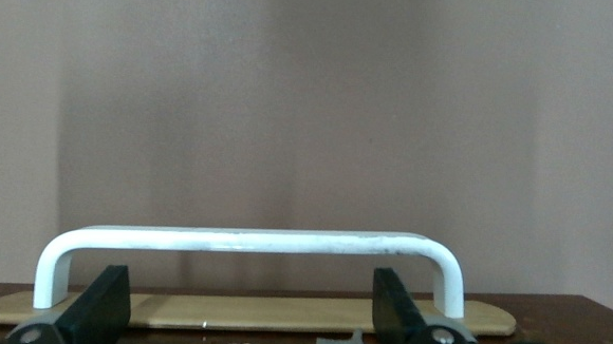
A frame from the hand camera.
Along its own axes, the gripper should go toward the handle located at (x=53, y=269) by 8.3 cm left and 0.6 cm up.
